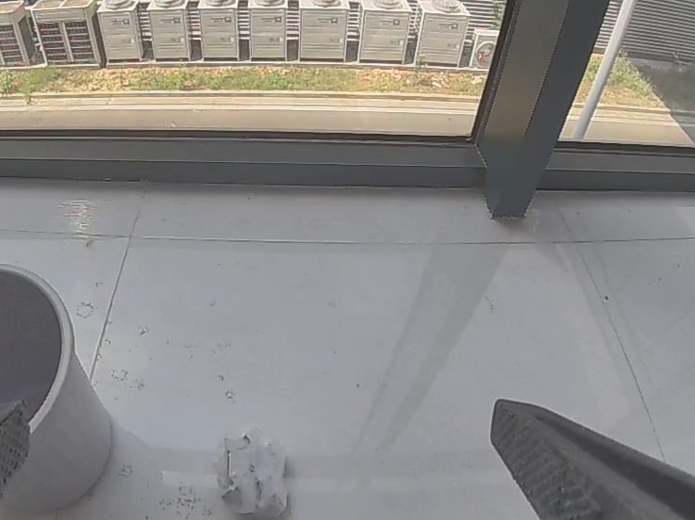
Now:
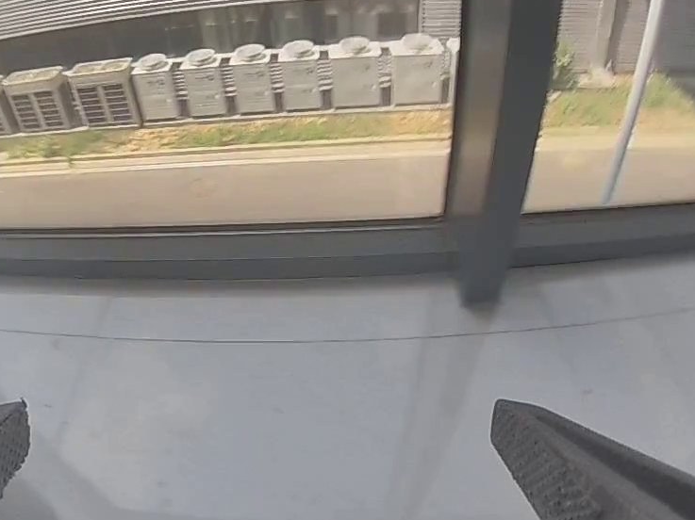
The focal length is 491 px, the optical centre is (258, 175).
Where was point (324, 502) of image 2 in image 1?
[356, 400]
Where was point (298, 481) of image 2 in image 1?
[329, 380]
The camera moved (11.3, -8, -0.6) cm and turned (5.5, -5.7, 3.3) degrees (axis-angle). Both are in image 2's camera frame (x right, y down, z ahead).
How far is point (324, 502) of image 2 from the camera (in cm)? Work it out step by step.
Same point in image 1: (356, 400)
Lens distortion: too large to triangulate
Depth: about 54.0 cm
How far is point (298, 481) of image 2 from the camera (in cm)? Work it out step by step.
Same point in image 1: (329, 380)
Lens distortion: too large to triangulate
Depth: about 56.6 cm
